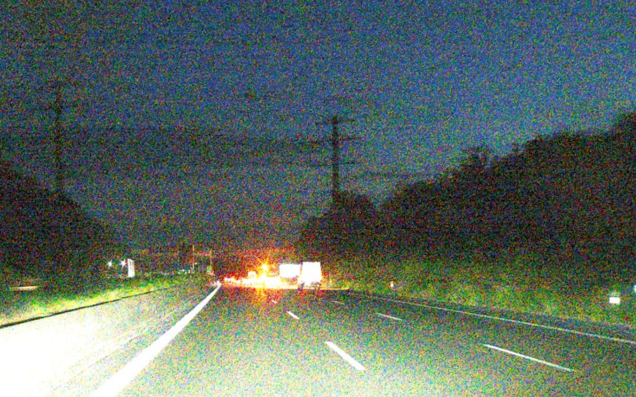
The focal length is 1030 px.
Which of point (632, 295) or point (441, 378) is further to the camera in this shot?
point (632, 295)

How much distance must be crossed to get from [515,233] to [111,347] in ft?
161

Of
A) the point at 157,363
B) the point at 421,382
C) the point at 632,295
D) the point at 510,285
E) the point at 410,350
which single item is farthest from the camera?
the point at 510,285

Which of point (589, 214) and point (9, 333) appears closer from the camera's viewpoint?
point (9, 333)

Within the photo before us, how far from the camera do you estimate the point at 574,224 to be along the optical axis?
51.1 metres

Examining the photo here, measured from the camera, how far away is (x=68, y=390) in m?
13.0

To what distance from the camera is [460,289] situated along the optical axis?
5896cm

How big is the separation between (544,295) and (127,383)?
3250cm

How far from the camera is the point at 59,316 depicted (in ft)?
54.1

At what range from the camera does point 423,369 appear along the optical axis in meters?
16.6

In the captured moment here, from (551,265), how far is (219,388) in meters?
46.9

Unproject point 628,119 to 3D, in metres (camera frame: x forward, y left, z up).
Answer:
(57.37, -16.96, 4.05)

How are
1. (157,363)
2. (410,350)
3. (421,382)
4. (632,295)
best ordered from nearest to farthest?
(421,382) < (157,363) < (410,350) < (632,295)

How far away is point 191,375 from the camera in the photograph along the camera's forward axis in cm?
1516

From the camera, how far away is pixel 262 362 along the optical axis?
17.4 m

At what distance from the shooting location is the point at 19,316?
47.7ft

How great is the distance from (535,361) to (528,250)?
136 feet

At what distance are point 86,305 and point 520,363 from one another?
8620mm

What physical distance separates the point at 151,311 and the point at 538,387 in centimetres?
2044

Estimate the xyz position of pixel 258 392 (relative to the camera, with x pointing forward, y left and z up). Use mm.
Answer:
(13102, 768, -2383)

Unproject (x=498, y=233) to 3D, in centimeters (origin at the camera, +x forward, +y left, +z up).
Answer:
(6803, -1184, -222)

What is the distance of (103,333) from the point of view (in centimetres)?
2115

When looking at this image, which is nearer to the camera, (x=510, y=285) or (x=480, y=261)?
(x=510, y=285)
